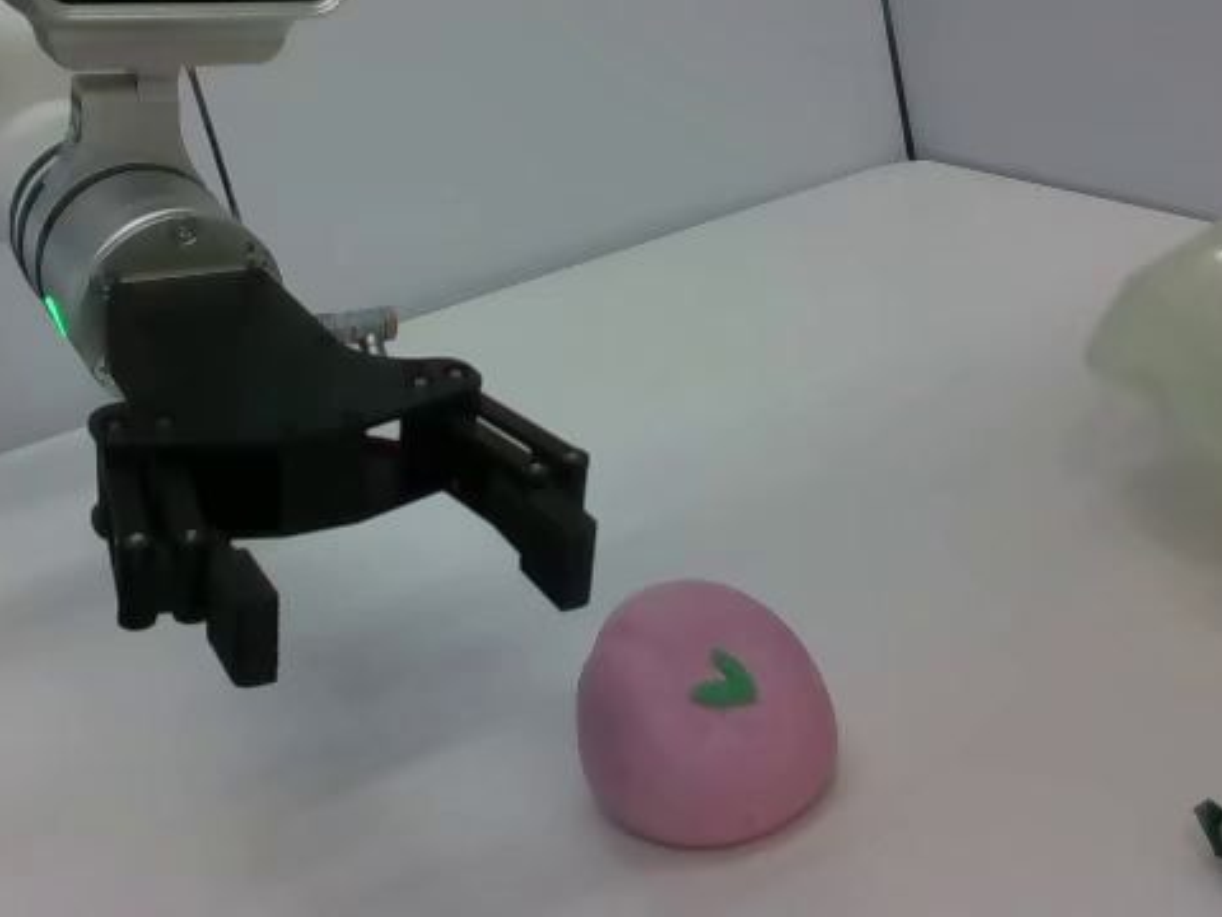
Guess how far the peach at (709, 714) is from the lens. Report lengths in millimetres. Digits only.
378
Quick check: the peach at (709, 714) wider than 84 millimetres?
No
